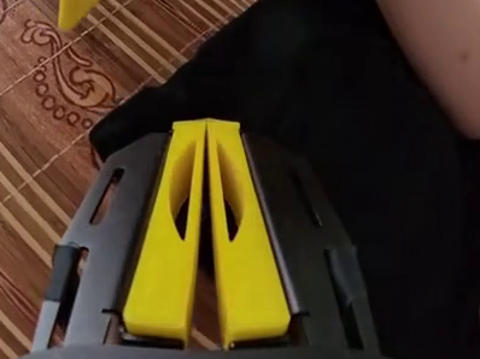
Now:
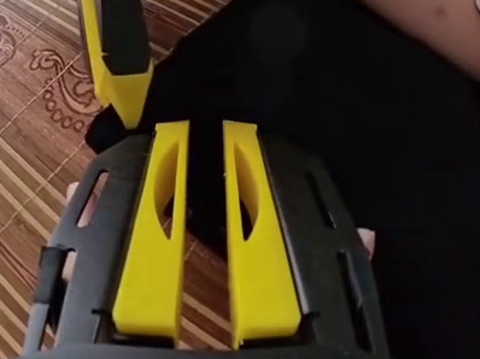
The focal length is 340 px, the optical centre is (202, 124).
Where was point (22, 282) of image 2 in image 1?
out of view
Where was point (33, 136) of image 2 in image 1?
[18, 122]
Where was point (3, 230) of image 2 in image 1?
out of view
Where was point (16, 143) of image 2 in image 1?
out of view
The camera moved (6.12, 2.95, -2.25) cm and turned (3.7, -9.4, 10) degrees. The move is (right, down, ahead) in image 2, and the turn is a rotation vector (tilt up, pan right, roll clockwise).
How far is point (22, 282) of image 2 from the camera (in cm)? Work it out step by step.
Match in image 1: out of view, so can't triangulate
Depth ≈ 26.2 cm
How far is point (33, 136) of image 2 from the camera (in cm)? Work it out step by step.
Match in image 1: (18, 122)
Lens distortion: too large to triangulate
Depth ≈ 33.0 cm
